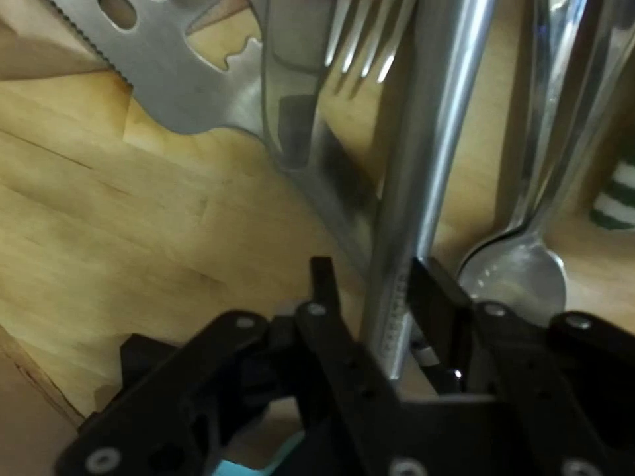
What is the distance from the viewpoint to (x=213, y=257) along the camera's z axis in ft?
0.708

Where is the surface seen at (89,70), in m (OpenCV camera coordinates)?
(-0.089, -0.066, 0.185)

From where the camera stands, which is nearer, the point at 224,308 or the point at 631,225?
the point at 631,225

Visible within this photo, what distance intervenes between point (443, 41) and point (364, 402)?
4.35 inches

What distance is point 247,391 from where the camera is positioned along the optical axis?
11.7 cm

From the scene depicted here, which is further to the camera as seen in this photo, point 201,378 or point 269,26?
point 269,26

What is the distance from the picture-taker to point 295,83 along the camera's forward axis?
0.174m

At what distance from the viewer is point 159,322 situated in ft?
0.778

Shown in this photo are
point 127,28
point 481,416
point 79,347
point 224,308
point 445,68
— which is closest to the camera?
point 481,416

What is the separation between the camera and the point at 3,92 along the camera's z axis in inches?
7.63

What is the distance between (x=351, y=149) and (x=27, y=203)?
5.96 inches

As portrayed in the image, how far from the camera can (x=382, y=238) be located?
17.7cm

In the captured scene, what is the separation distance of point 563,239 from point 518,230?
0.017 meters

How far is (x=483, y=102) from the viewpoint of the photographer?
0.175 m

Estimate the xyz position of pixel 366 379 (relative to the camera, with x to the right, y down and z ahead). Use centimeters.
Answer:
(0.9, 2.7, 9.3)

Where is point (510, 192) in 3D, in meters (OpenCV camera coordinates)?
(0.072, -0.017, 0.187)

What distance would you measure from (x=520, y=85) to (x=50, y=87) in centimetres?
17.9

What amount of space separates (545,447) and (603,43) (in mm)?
133

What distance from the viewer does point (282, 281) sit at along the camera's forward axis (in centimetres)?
21.7

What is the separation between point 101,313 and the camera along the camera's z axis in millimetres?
240

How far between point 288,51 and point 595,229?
130mm

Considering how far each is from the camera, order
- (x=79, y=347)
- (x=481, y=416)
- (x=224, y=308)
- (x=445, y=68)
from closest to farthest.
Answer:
(x=481, y=416) → (x=445, y=68) → (x=224, y=308) → (x=79, y=347)
